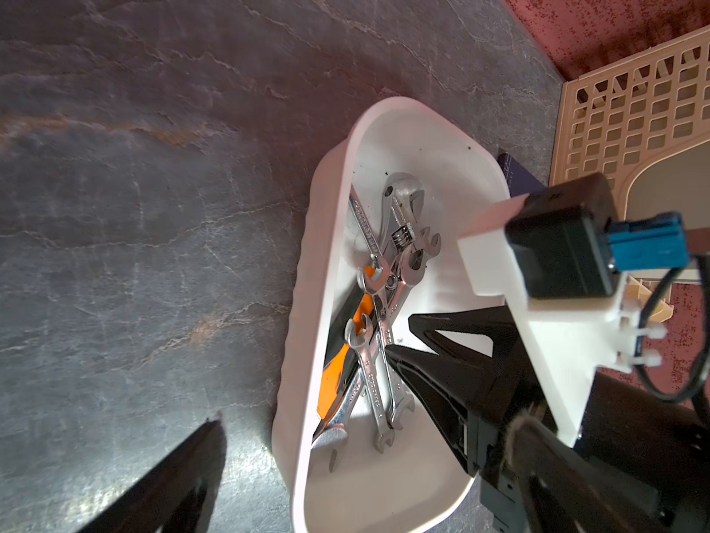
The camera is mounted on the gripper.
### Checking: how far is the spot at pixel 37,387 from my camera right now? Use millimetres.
140 millimetres

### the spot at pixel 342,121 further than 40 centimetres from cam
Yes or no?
No

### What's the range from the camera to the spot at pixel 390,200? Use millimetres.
237 millimetres

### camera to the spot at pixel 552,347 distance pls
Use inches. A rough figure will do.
4 inches

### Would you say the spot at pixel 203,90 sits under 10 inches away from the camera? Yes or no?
Yes

